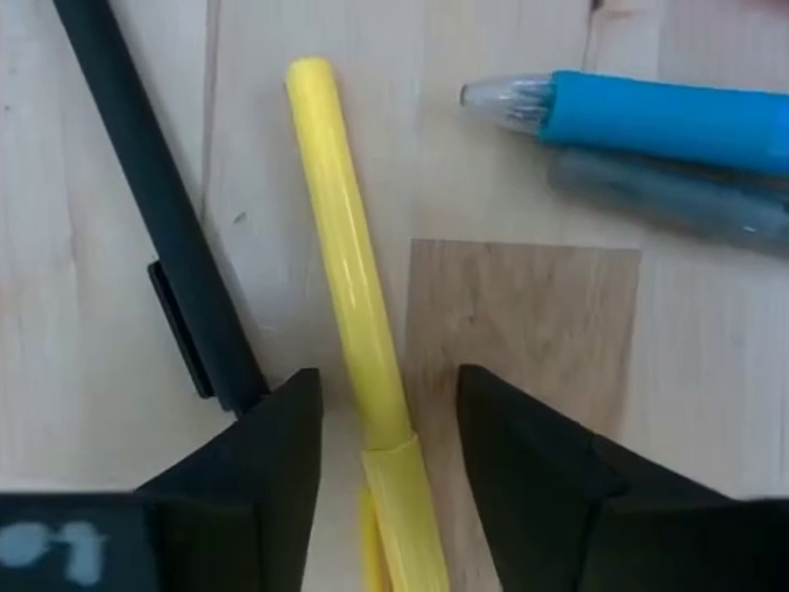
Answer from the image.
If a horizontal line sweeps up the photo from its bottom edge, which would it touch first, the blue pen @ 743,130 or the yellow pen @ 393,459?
the yellow pen
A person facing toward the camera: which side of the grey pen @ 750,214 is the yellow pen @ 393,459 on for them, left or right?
right
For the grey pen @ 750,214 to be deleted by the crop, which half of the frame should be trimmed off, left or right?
right
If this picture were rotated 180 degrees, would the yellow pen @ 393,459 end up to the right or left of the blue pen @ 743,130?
right
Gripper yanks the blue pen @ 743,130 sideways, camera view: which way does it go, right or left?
left
